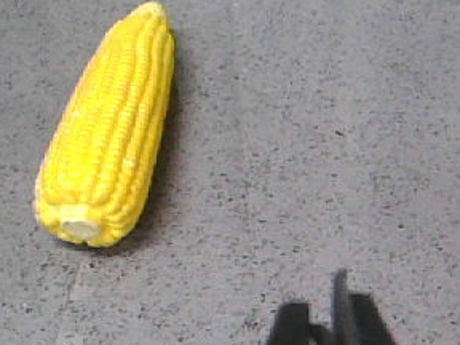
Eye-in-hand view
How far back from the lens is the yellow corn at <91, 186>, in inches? Depth: 14.0 in.
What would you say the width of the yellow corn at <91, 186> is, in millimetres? 47 mm or so.
